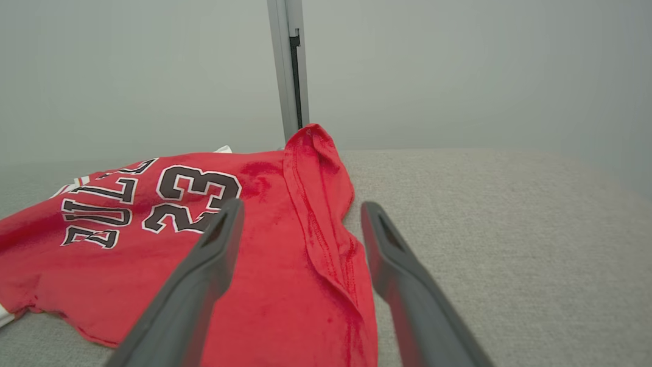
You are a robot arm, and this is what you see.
What depth does the camera see the spot at <110, 181> at? Tell me briefly.

About 267 millimetres.

In this picture, how far from the camera is the spot at <545, 339>? Tell me briefly.

It's 180 millimetres away.

Along the viewing direction, how far away is the spot at <622, 257>? Tell me briefly.

About 235 millimetres.

How much distance separates the camera from the spot at <161, 14>? Tell me briefly.

Looks like 595 millimetres.

In terms of distance from the camera, by what margin does the spot at <622, 325> exceed the spot at <427, 316>? Tell me briefly.

117 millimetres more distance.

Find the depth of the spot at <86, 227>. Tell me briefly.

267 millimetres or so.

Estimate, in the real 3D scene, the distance from the spot at <110, 181> to the spot at <622, 257>. Tell me briefly.

Around 439 millimetres.

